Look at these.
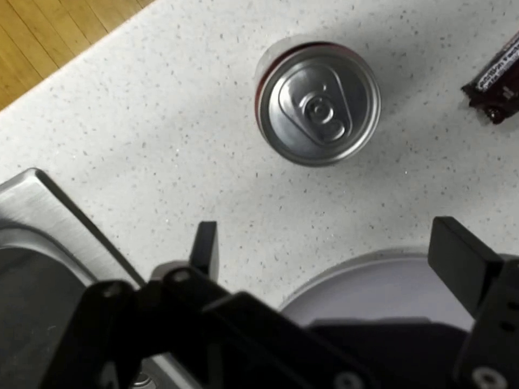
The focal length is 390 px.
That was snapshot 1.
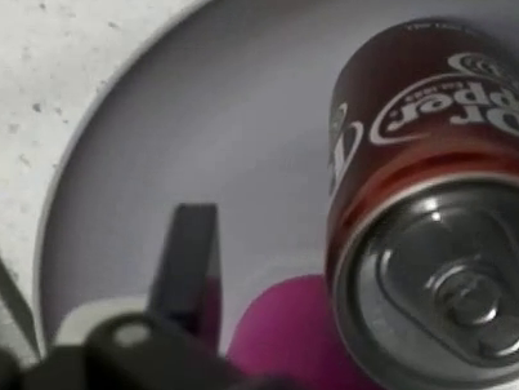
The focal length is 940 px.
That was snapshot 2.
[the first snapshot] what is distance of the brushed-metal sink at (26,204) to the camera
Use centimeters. 30.2
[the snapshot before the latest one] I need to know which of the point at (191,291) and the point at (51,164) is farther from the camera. point at (51,164)
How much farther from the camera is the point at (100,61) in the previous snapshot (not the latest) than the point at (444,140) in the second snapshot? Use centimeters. 7.7
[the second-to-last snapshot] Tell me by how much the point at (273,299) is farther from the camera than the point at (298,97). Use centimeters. 17.1
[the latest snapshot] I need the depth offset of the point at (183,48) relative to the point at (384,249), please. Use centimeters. 8.3
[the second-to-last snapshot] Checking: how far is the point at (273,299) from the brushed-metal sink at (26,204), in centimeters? 21.4
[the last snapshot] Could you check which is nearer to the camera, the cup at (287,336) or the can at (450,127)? can
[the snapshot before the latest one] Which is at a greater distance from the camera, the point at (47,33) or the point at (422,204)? point at (47,33)
